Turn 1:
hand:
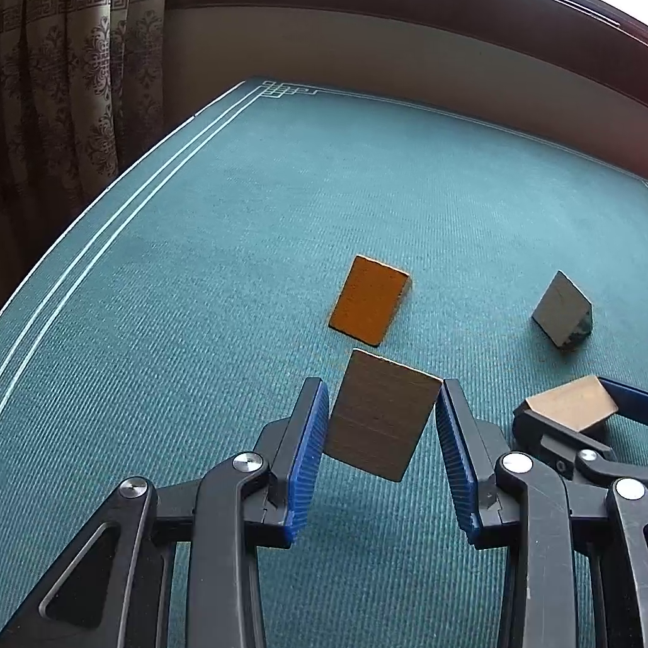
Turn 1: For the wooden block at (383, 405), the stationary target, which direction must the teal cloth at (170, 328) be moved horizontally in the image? right
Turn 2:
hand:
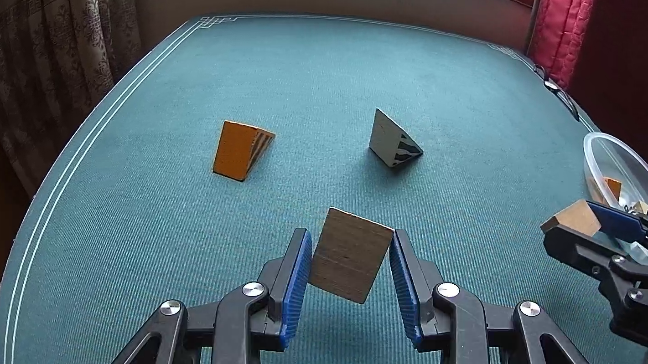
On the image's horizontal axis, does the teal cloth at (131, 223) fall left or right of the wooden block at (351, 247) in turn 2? left
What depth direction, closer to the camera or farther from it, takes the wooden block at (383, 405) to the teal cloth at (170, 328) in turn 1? farther
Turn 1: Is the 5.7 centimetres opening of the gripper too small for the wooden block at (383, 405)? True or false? False.
